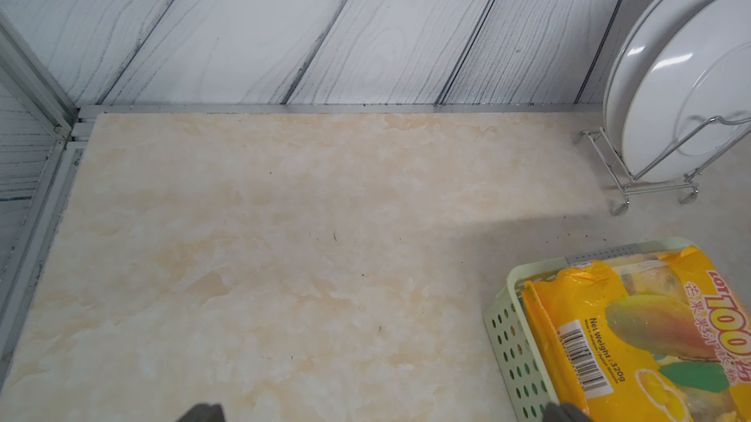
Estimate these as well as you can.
Question: Which way is the yellow bag near 659,356, left or right of the gripper jaws?
Answer: Going by the photo, right.

Question: What's the camera's distance to the yellow bag near 659,356?
Answer: Maybe 24.1 cm.

